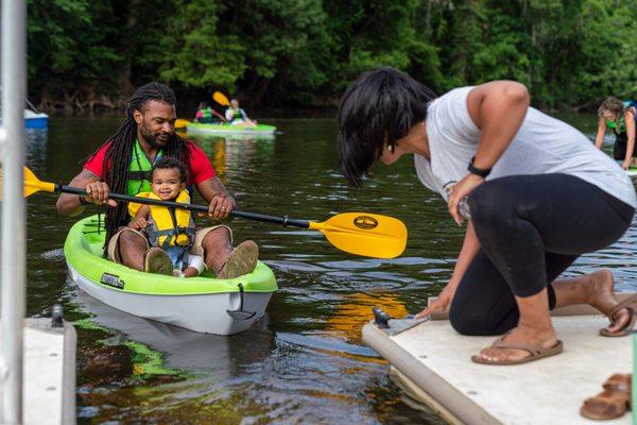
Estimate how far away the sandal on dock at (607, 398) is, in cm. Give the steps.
Edges: (580, 408), (631, 407)
Actual size ≈ 14.5 cm
Size in the image = √((631 − 580)² + (408 − 407)²) = 51 px
Focal length ≈ 920 px
Distance from the camera = focal length × actual size ÷ size in the image = 920 × 14.5 ÷ 51 = 261.6 cm
